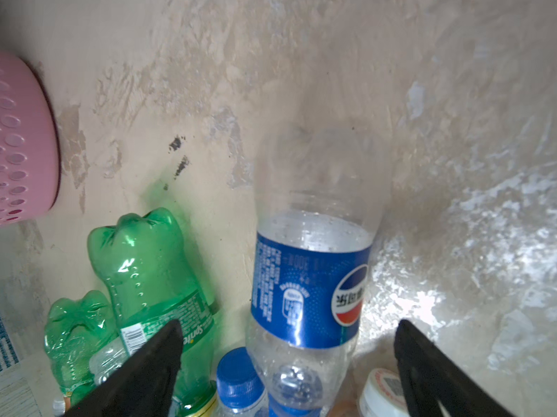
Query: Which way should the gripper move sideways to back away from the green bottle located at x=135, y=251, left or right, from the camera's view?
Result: Right.
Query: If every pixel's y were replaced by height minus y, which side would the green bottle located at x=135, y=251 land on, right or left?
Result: Left.
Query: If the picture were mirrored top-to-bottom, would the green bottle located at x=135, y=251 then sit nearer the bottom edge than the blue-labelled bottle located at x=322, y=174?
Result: No.
